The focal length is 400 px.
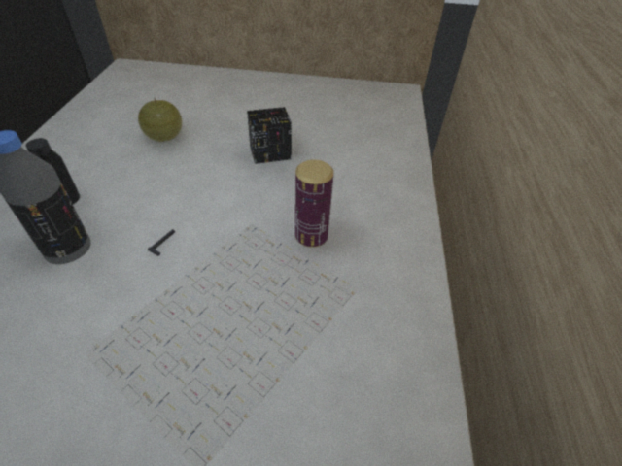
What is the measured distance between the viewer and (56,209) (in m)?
0.54

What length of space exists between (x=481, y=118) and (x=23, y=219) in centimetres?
79.2

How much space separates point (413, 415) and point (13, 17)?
1118 mm

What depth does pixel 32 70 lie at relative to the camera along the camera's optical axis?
96.2 centimetres

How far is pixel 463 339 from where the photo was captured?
0.77 metres

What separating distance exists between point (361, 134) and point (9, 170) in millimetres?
619

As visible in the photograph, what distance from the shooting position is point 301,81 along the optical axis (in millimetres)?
1032

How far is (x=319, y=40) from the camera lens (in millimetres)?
990

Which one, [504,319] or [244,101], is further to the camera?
[244,101]

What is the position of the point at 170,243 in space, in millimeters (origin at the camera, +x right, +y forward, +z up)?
(-219, 630, -16)

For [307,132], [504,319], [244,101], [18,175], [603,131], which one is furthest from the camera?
[244,101]

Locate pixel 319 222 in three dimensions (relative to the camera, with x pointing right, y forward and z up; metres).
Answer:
(0.012, 0.592, 0.015)

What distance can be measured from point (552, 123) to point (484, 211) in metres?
0.23

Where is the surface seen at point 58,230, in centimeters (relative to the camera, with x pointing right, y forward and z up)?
(-34.6, 55.5, 0.3)

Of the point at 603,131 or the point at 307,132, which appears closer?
the point at 603,131

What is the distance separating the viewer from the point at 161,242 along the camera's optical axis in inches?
24.59

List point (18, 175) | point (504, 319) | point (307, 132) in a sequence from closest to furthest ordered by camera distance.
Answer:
point (18, 175)
point (504, 319)
point (307, 132)

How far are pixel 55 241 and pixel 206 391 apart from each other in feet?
1.00

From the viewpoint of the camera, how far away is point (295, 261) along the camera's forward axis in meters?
0.61

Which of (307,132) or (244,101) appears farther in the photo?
(244,101)

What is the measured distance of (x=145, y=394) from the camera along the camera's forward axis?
1.525ft

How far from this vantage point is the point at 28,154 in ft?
1.64

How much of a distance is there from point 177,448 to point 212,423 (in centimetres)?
4.1
